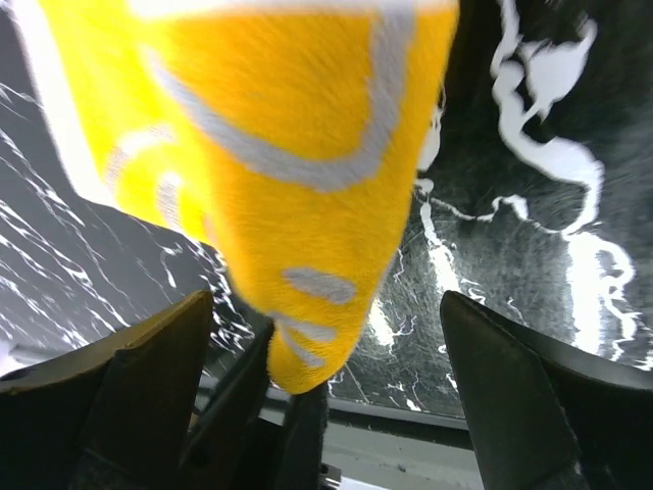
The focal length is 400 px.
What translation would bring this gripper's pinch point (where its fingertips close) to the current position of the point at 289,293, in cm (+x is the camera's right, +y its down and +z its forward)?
(-0.9, -0.7, -4.0)

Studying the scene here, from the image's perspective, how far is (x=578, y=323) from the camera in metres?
0.159

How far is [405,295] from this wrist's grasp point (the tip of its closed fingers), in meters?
0.052

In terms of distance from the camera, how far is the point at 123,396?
3.36 inches

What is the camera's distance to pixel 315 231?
90 millimetres

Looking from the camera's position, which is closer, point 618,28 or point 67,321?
point 618,28

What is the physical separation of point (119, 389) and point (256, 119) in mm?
62

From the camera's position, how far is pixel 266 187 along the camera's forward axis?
3.21 inches

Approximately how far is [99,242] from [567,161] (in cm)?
26.4

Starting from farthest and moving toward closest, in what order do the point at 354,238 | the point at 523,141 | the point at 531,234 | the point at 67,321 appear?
the point at 67,321 → the point at 531,234 → the point at 523,141 → the point at 354,238

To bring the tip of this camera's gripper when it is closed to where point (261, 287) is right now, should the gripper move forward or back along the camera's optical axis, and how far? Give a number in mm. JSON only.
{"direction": "back", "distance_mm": 43}

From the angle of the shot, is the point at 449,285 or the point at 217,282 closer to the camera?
the point at 449,285

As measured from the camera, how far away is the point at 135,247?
24.7 centimetres

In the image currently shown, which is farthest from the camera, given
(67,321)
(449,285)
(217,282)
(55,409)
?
(67,321)

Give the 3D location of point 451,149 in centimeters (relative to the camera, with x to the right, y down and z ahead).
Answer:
(3.9, -3.2, 12.9)

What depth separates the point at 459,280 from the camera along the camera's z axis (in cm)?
16.7

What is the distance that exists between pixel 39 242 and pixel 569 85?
34.0 cm

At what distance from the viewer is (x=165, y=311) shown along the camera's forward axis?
12.0cm

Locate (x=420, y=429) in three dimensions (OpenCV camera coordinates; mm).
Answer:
(64, 127, 281)

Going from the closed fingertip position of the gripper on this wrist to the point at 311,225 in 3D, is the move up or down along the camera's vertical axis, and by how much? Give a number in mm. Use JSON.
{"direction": "up", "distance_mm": 25}

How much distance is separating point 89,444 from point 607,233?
15.2 centimetres

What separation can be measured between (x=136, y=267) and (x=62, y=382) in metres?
0.214

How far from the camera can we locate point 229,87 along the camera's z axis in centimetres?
7.6

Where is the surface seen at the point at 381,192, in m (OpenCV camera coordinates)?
(0.011, -0.012, 0.087)

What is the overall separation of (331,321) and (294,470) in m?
0.069

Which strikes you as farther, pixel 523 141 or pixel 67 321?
pixel 67 321

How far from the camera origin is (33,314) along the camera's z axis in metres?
0.429
